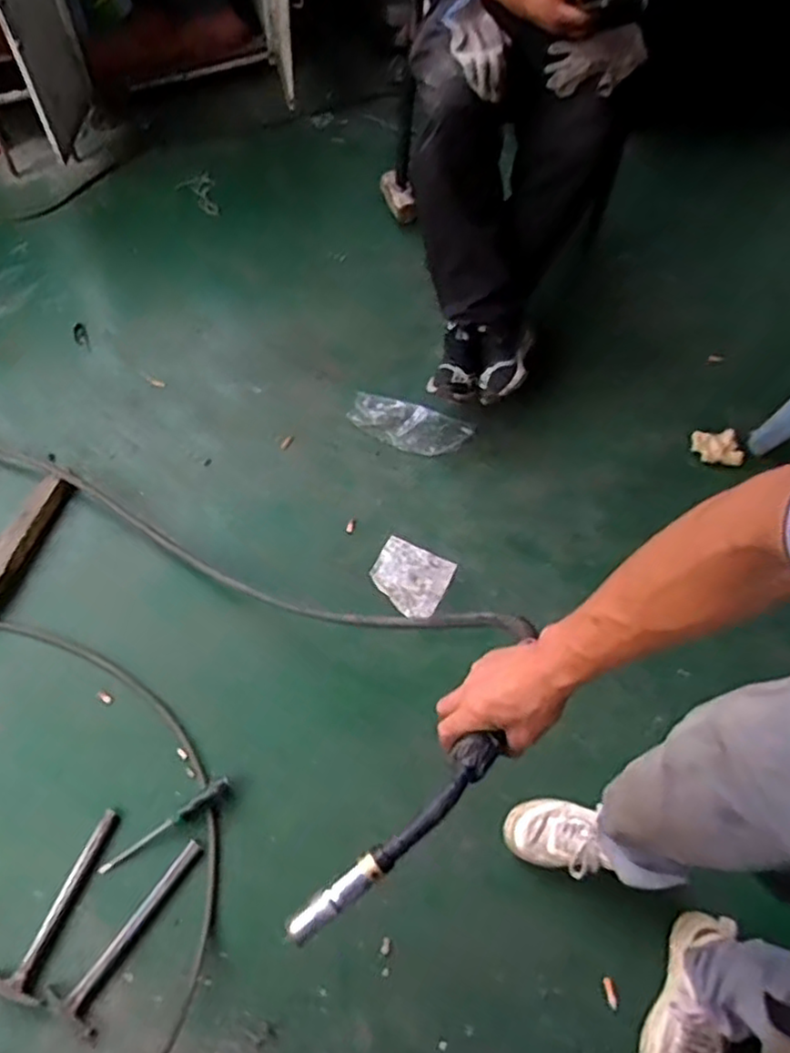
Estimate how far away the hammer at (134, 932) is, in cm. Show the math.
Edge pixels: (194, 839), (78, 1030)
True size across the view: about 37.2 cm
Size in pixels = sqrt((194 - 78)^2 + (1030 - 839)^2) = 223 px
Focal length: about 670 px
Depth = focal length * true size / size in pixels = 670 * 37.2 / 223 = 111.8 cm
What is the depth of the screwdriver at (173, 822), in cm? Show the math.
Edge pixels: (102, 875), (229, 779)
True size across the view: about 27.6 cm
Size in pixels = sqrt((229 - 102)^2 + (875 - 779)^2) = 159 px
Depth = focal length * true size / size in pixels = 670 * 27.6 / 159 = 116.3 cm
